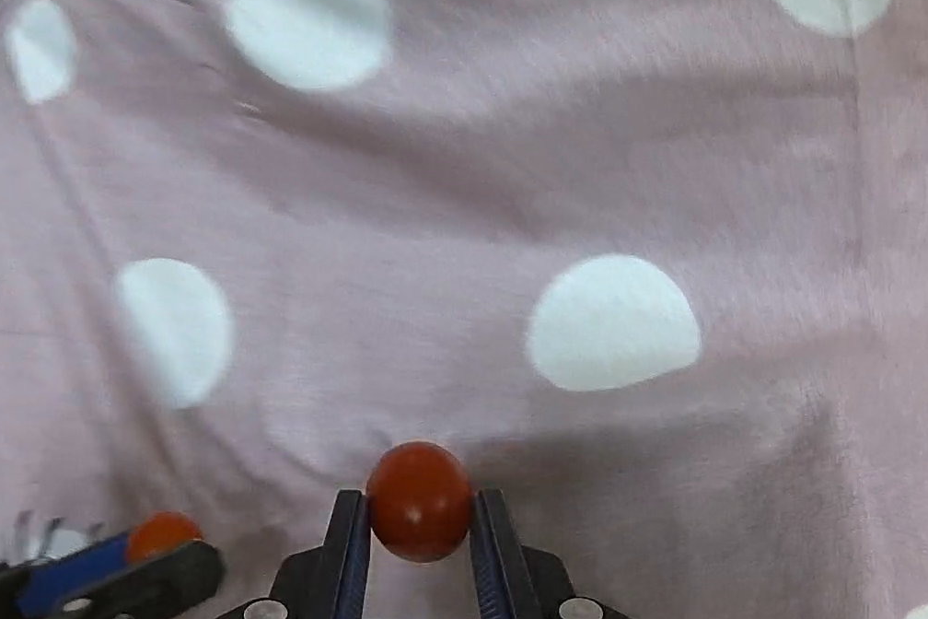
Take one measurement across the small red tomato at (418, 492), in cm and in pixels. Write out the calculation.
Actual span ≈ 2.7 cm
Edges: (411, 442), (428, 561)
Apparent span = √((428 - 411)² + (561 - 442)²) = 120 px
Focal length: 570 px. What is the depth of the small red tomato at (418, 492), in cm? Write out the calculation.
Depth = focal length · actual span / apparent span = 570 · 2.7 / 120 = 12.8 cm
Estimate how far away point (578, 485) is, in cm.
18.5
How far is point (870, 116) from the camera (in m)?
0.155
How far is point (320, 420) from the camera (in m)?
0.230
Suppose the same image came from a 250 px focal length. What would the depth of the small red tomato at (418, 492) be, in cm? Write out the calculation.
Depth = focal length · actual span / apparent span = 250 · 2.7 / 120 = 5.6 cm
